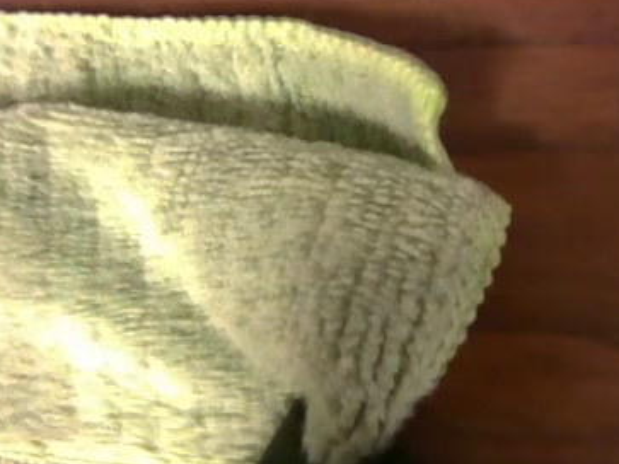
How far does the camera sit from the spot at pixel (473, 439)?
9.4 centimetres.
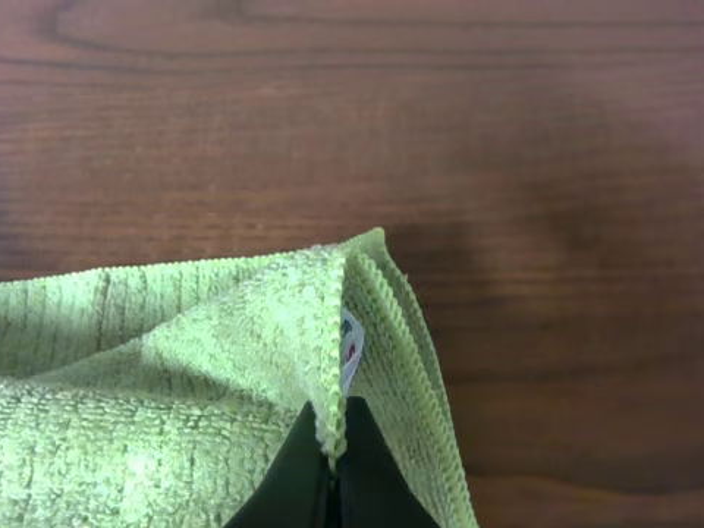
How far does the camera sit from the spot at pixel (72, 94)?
23.6 centimetres.
